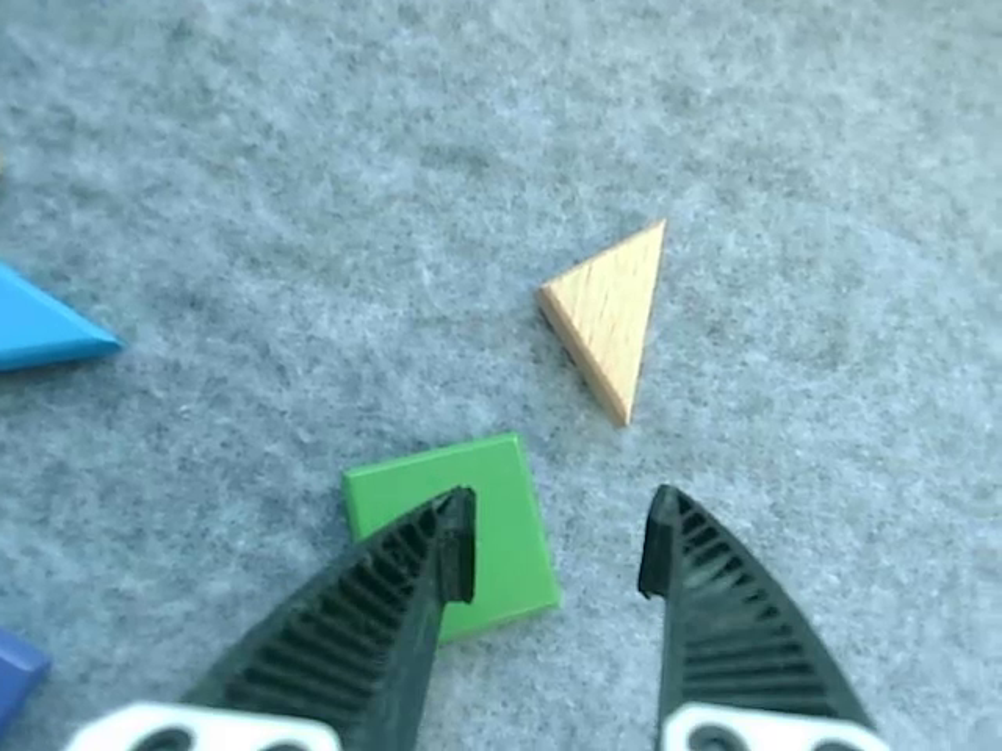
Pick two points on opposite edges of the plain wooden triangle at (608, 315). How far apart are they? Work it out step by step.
Actual size: about 2.3 cm
Edges: (540, 303), (648, 323)
Size in pixels = sqrt((648 - 540)^2 + (323 - 303)^2) = 110 px
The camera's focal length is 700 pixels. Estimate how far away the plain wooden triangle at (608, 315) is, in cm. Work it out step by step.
Depth = focal length * actual size / size in pixels = 700 * 2.3 / 110 = 14.6 cm
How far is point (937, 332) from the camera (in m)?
0.177
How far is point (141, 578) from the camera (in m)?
0.129
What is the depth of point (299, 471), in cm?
13.9
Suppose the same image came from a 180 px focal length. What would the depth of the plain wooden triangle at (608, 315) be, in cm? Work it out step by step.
Depth = focal length * actual size / size in pixels = 180 * 2.3 / 110 = 3.8 cm
